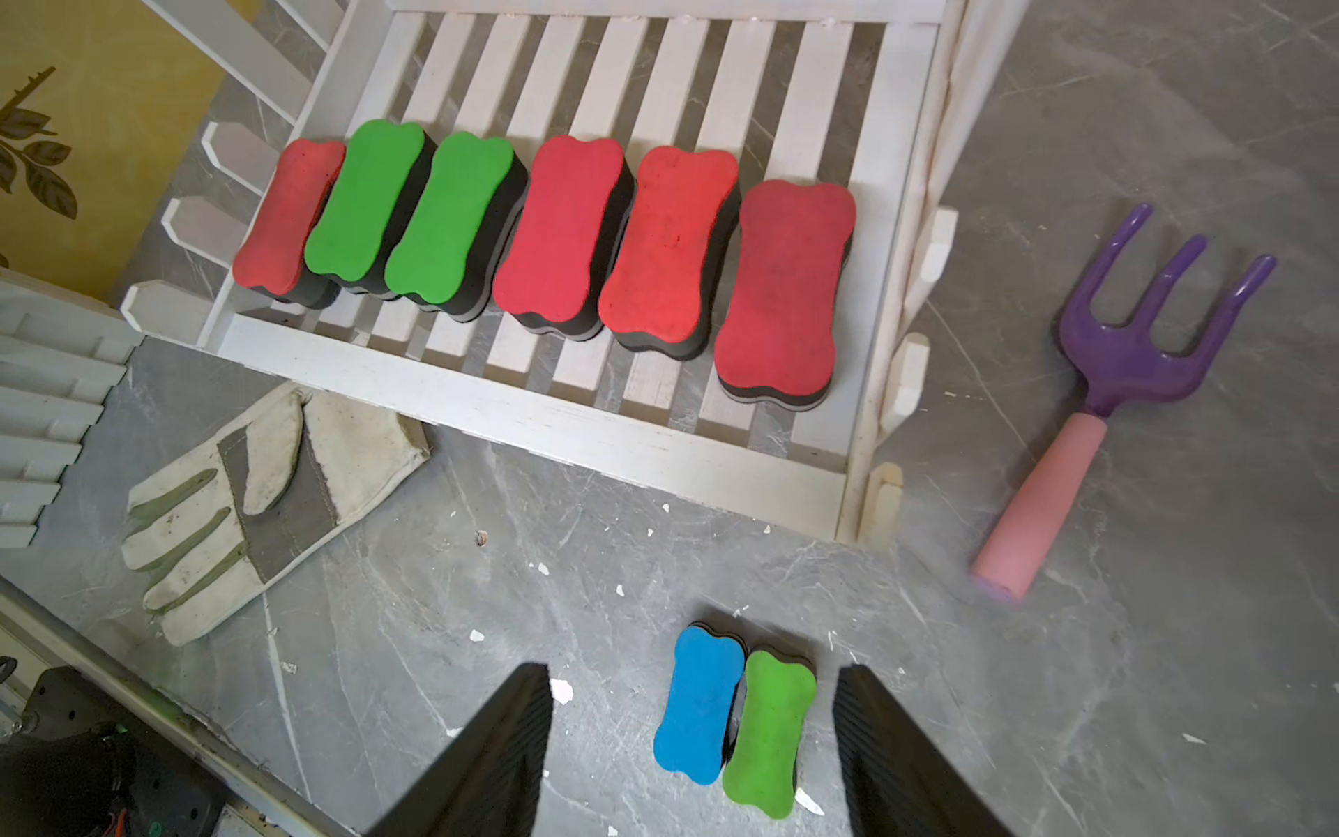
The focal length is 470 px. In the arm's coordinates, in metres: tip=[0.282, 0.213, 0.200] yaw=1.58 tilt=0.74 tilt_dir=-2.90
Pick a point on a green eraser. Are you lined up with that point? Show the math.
Green eraser: pixel (778, 684)
Where the gripper would land if lowered vertically: (754, 599)
Error right in the picture ≈ 0.013 m
Error up in the picture ≈ -0.038 m
Picture right, in the arm's axes = (cos(yaw), sin(yaw)) = (cos(1.58), sin(1.58)) = (-0.009, 1.000)
Picture up, in the arm's axes = (-sin(yaw), cos(yaw)) = (-1.000, -0.009)
Move = error right · picture right + error up · picture up = 0.013 · (-0.009, 1.000) + (-0.038) · (-1.000, -0.009) = (0.038, 0.013) m
Goal = tip + move = (0.282, 0.213) + (0.038, 0.013) = (0.320, 0.226) m
Length of the move = √(0.038² + 0.013²) = 0.040 m
Lined up (within 0.02 m)? 0.040 ≥ 0.02, so no
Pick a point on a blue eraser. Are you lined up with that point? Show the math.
Blue eraser: pixel (708, 658)
Where the gripper would land if lowered vertically: (754, 599)
Error right in the picture ≈ -0.025 m
Error up in the picture ≈ -0.028 m
Picture right, in the arm's axes = (cos(yaw), sin(yaw)) = (cos(1.58), sin(1.58)) = (-0.009, 1.000)
Picture up, in the arm's axes = (-sin(yaw), cos(yaw)) = (-1.000, -0.009)
Move = error right · picture right + error up · picture up = -0.025 · (-0.009, 1.000) + (-0.028) · (-1.000, -0.009) = (0.028, -0.025) m
Goal = tip + move = (0.282, 0.213) + (0.028, -0.025) = (0.310, 0.188) m
Length of the move = √(0.028² + (-0.025)²) = 0.038 m
Lined up (within 0.02 m)? 0.038 ≥ 0.02, so no
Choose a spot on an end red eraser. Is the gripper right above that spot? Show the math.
End red eraser: pixel (797, 222)
Where the gripper would land if lowered vertically: (754, 599)
Error right in the picture ≈ 0.028 m
Error up in the picture ≈ 0.127 m
Picture right, in the arm's axes = (cos(yaw), sin(yaw)) = (cos(1.58), sin(1.58)) = (-0.009, 1.000)
Picture up, in the arm's axes = (-sin(yaw), cos(yaw)) = (-1.000, -0.009)
Move = error right · picture right + error up · picture up = 0.028 · (-0.009, 1.000) + 0.127 · (-1.000, -0.009) = (-0.127, 0.027) m
Goal = tip + move = (0.282, 0.213) + (-0.127, 0.027) = (0.155, 0.240) m
Length of the move = √((-0.127)² + 0.027²) = 0.130 m
Lined up (within 0.02 m)? 0.130 ≥ 0.02, so no
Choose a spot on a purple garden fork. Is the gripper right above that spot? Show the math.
Purple garden fork: pixel (1127, 370)
Where the gripper would land if lowered vertically: (754, 599)
Error right in the picture ≈ 0.205 m
Error up in the picture ≈ 0.116 m
Picture right, in the arm's axes = (cos(yaw), sin(yaw)) = (cos(1.58), sin(1.58)) = (-0.009, 1.000)
Picture up, in the arm's axes = (-sin(yaw), cos(yaw)) = (-1.000, -0.009)
Move = error right · picture right + error up · picture up = 0.205 · (-0.009, 1.000) + 0.116 · (-1.000, -0.009) = (-0.118, 0.204) m
Goal = tip + move = (0.282, 0.213) + (-0.118, 0.204) = (0.164, 0.417) m
Length of the move = √((-0.118)² + 0.204²) = 0.236 m
Lined up (within 0.02 m)? 0.236 ≥ 0.02, so no
